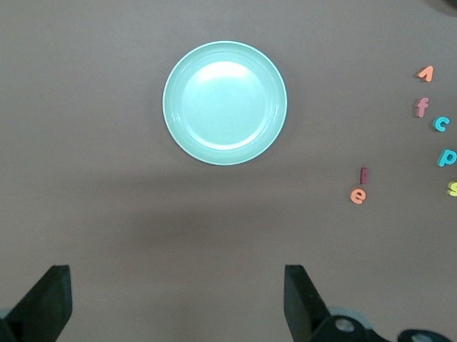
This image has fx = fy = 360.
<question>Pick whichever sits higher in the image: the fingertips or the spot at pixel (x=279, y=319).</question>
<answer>The fingertips.</answer>
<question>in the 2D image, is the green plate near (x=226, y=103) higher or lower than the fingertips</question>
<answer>Higher.</answer>
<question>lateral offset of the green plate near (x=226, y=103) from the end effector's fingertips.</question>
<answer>Right by 2 in.</answer>
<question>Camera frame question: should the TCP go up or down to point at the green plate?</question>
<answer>Up.</answer>
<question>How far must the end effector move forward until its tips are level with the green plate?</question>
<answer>17 in.</answer>
